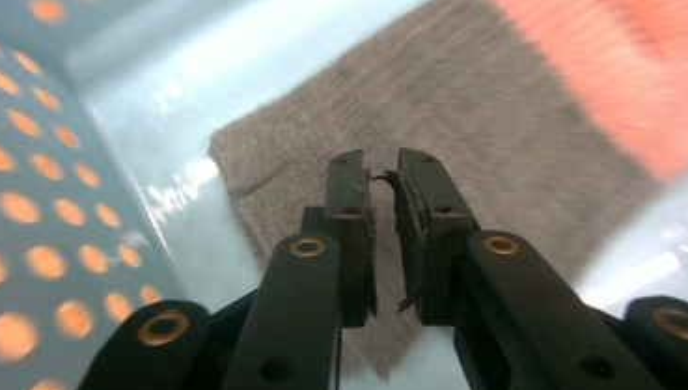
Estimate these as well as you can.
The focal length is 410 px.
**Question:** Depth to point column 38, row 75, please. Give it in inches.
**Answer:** Point column 38, row 75 sits about 5.6 in away.

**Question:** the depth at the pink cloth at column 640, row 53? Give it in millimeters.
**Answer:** Somewhere near 156 mm.

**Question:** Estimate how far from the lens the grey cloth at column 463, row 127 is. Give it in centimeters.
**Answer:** The depth is 15.7 cm.

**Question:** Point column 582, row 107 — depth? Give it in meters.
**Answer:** Its depth is about 0.157 m.

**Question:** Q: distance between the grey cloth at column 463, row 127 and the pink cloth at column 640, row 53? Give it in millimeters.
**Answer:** Straight line: 77 mm.

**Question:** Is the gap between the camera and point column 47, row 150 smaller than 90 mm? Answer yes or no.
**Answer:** No

